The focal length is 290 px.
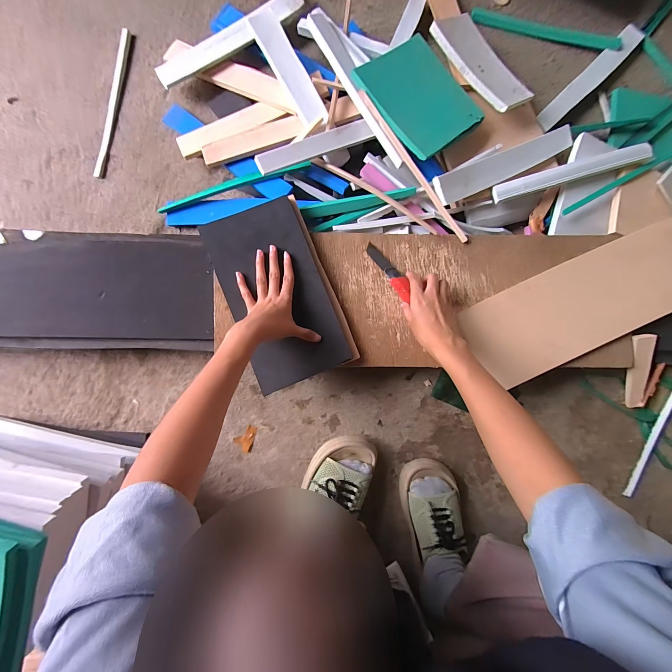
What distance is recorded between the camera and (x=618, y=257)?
479 millimetres

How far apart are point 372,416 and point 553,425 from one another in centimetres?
34.0

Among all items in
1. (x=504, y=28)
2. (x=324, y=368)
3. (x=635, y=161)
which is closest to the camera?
(x=324, y=368)

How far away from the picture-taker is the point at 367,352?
19.47 inches

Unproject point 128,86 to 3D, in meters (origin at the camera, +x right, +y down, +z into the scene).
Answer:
(-0.393, -0.475, 0.559)

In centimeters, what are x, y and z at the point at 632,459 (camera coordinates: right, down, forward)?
(56.5, 23.5, 56.1)

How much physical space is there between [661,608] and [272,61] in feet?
2.559

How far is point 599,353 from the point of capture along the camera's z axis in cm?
49.8

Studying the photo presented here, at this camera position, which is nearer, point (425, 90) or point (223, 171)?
point (425, 90)

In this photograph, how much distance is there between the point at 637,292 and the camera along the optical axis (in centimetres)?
47.8

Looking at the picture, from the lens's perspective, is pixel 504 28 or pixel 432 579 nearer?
pixel 432 579

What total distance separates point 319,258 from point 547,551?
0.441m

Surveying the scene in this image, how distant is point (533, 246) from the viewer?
50.4cm

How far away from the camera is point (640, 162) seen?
521mm

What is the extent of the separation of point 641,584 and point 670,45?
992 millimetres

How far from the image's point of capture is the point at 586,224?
0.523m

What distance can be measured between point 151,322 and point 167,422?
279 millimetres

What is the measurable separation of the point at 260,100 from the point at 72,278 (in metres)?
0.453

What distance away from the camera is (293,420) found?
1.812 feet

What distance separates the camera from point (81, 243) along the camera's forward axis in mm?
490

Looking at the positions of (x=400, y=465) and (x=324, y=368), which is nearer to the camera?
(x=324, y=368)

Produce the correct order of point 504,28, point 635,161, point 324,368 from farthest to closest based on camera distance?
1. point 504,28
2. point 635,161
3. point 324,368

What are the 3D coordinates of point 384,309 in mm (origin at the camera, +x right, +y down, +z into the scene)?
(82, -45, 495)
